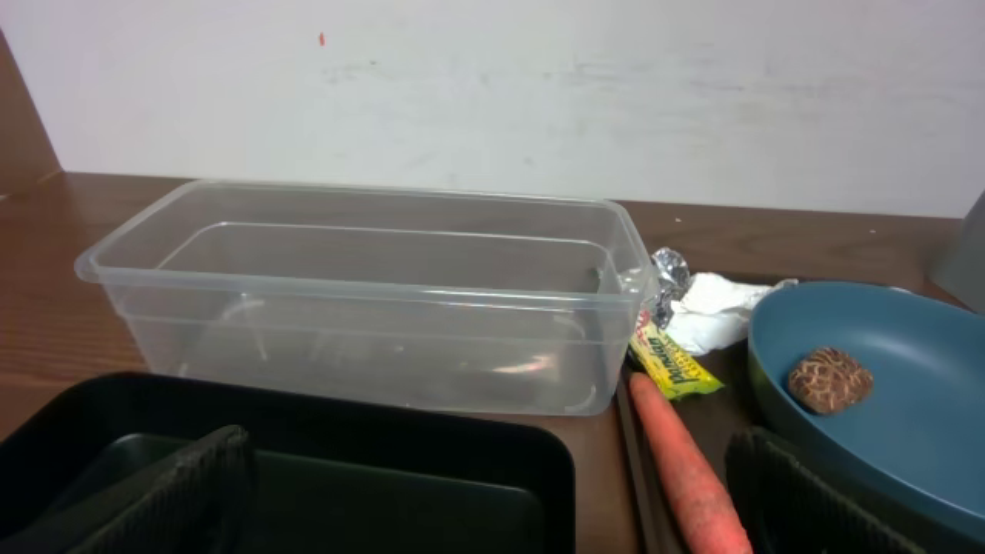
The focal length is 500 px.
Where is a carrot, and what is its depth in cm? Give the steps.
Position in the image: (687, 471)
Edges: (658, 477), (704, 458)
Size in the image = √((704 − 658)² + (477 − 458)²) = 50 px
Actual size ≈ 2.6 cm
Depth = focal length × actual size / size in the image = 500 × 2.6 / 50 = 26.0 cm
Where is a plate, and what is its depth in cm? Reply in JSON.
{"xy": [878, 383], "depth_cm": 34.9}
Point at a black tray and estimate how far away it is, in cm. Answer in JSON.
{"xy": [308, 477], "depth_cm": 27.0}
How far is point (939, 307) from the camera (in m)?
0.352
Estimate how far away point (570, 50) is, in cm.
52.9
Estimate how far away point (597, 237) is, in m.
0.366
